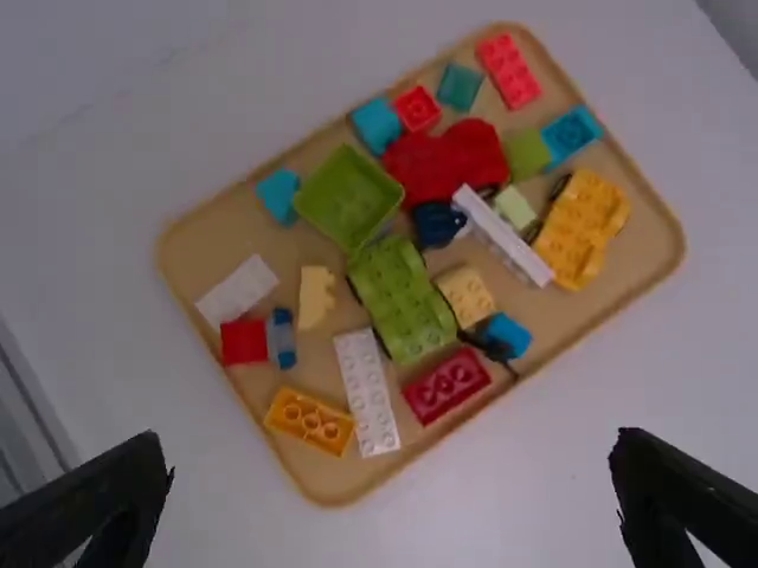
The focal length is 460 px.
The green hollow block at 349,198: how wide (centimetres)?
Maybe 6.7 cm.

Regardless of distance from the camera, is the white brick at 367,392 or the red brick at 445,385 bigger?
The white brick is the larger one.

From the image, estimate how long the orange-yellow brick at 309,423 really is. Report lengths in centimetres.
6.5 cm end to end.

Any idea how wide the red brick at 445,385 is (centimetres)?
3.6 cm, roughly.

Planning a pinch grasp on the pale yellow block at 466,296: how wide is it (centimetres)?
About 3.2 cm.

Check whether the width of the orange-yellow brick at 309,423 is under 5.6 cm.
yes

